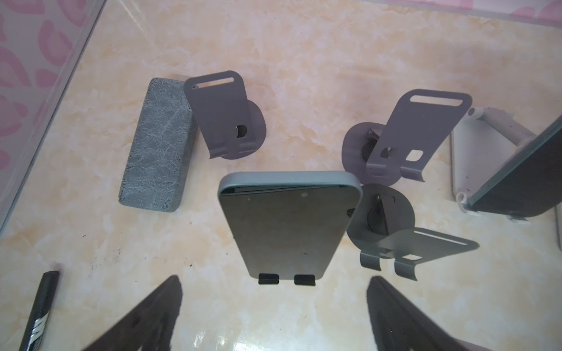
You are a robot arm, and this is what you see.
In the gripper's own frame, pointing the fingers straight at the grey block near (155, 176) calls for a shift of 14.4 centimeters to the left and 2.0 centimeters down.
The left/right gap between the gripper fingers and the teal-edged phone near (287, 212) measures 0.7 centimeters to the right.
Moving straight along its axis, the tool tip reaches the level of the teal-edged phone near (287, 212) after 2.2 centimeters.
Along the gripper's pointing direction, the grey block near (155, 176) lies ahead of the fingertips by 14.9 centimeters.
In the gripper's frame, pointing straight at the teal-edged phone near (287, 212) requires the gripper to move up.
